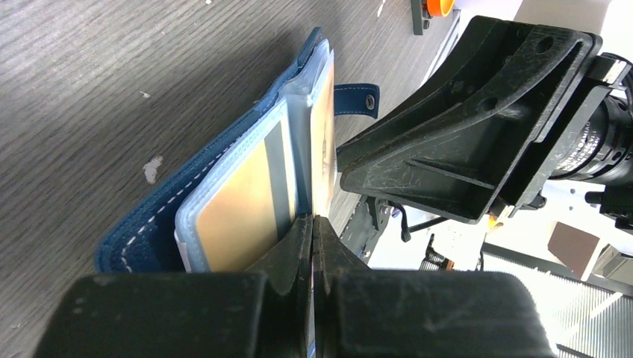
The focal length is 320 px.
z offset the spot at pixel (500, 111) from the spot at pixel (95, 180): 48 mm.
range to the spot at pixel (101, 231): 110 mm.
measured depth of the spot at pixel (240, 250): 96 mm.
the spot at pixel (140, 254) depth estimate: 67 mm.
distance to the spot at pixel (451, 243) minus distance to the spot at pixel (178, 138): 673 mm.
real distance the spot at pixel (140, 254) to the spot at pixel (240, 250): 33 mm.
